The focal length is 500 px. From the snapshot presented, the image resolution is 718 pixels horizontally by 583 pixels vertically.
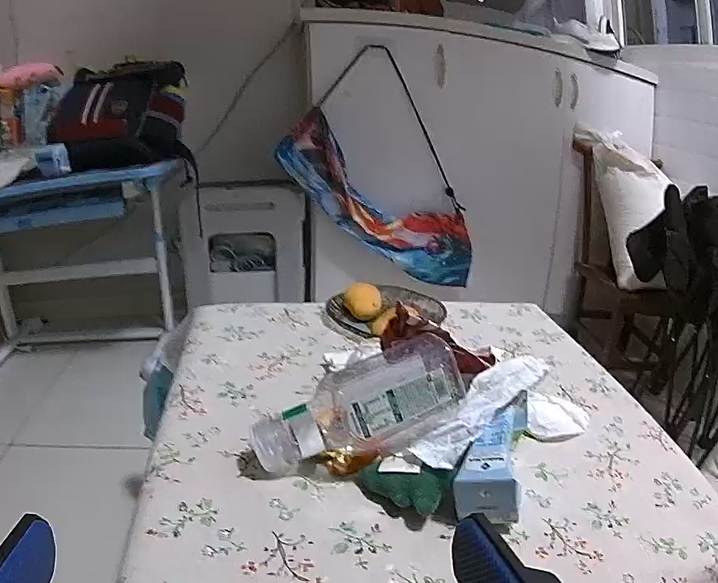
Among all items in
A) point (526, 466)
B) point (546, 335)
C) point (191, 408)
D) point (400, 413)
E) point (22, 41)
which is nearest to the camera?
point (400, 413)

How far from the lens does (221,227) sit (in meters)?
1.351

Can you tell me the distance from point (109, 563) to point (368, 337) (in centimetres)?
60.3

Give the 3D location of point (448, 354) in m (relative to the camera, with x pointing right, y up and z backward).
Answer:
(0.066, -0.043, -0.355)

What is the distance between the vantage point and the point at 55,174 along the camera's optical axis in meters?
0.987

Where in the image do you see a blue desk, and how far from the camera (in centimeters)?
(59, 204), 105.2 centimeters

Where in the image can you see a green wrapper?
(403, 490)

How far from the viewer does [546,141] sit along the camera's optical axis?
1.420 metres

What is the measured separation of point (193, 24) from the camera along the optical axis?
4.413 ft

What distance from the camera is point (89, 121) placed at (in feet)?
3.298

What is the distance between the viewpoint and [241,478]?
0.341m

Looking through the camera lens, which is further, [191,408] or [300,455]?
[191,408]

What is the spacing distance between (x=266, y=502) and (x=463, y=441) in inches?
5.71

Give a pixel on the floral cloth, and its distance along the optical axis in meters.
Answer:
(319, 582), 0.258 meters

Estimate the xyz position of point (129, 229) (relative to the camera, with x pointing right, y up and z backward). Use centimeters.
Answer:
(-71.1, 21.6, -145.0)

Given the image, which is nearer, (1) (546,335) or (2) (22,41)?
(1) (546,335)

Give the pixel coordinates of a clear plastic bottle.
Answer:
(367, 405)

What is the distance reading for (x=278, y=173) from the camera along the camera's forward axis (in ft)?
5.030

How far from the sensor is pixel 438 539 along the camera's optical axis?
302 mm

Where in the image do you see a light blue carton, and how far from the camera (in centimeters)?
(492, 470), 30.2 centimeters

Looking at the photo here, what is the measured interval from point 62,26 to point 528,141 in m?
1.492

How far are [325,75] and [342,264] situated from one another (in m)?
0.542
